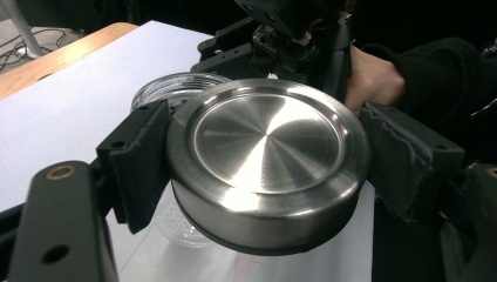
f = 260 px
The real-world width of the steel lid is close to 6.8 cm.
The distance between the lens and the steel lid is 9.2 cm.
